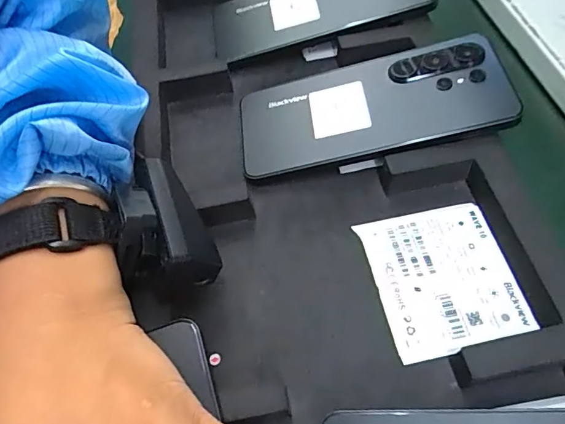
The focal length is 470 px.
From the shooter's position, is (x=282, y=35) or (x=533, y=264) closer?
(x=533, y=264)

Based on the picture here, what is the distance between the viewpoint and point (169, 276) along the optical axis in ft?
0.76

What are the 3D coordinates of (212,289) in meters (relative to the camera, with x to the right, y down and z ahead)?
(-0.039, 0.043, 0.260)

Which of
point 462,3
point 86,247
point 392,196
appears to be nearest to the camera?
point 86,247

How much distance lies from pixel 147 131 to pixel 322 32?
0.508 ft

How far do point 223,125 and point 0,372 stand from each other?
21.6cm

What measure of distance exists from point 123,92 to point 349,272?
0.503ft

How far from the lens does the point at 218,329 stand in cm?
24.9

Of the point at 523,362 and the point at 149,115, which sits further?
the point at 149,115

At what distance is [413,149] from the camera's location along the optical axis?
0.913 ft

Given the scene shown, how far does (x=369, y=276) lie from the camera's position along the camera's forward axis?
260mm

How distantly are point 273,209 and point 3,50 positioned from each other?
6.45 inches

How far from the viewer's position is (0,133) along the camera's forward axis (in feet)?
0.64

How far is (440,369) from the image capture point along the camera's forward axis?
0.747 ft

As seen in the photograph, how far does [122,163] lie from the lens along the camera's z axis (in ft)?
0.79

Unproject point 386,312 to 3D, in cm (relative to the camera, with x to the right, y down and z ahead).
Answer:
(5.5, 5.3, 24.7)

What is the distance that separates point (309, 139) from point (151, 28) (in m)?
0.18

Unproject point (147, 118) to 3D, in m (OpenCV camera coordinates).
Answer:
(-0.090, -0.062, 0.310)

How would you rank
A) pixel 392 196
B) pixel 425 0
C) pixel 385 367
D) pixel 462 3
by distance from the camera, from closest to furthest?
pixel 385 367 < pixel 392 196 < pixel 425 0 < pixel 462 3

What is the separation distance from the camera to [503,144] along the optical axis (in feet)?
0.95

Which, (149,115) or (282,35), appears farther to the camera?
(282,35)

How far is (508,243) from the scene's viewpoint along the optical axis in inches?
9.92

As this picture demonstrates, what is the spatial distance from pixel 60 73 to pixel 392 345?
0.680 feet
